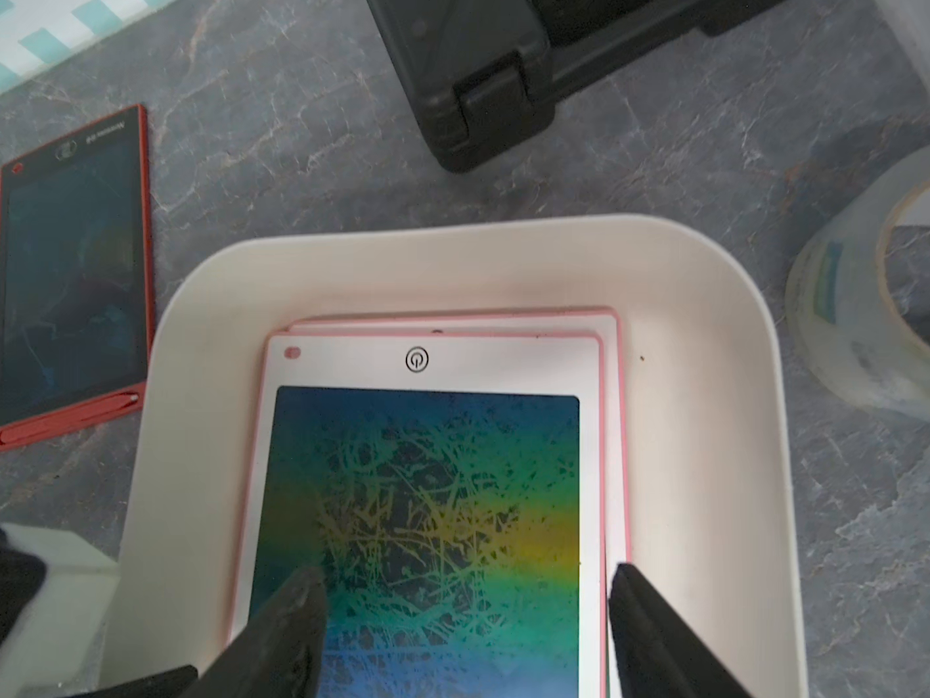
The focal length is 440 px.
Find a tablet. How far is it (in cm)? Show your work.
Location: (424, 480)
Edge pixels: (241, 543), (601, 545)
Size in pixels = sqrt((601 - 241)^2 + (545 - 543)^2) = 360 px
True size ≈ 19.1 cm
Distance from the camera = focal length * true size / size in pixels = 440 * 19.1 / 360 = 23.3 cm
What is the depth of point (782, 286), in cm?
22.0
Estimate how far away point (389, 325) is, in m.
0.249
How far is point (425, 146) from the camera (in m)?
0.281
